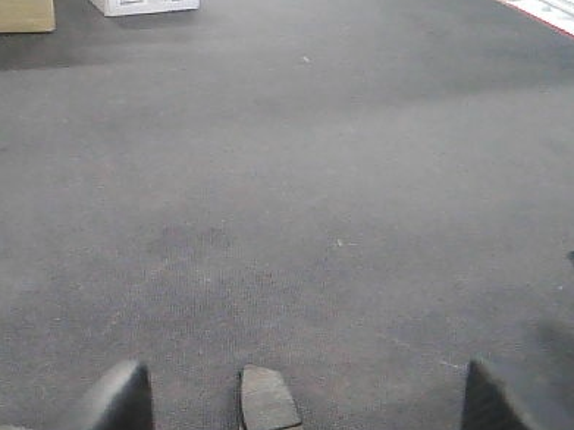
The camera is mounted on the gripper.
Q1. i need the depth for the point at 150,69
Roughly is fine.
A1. 35 inches

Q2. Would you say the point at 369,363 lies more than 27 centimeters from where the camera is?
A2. yep

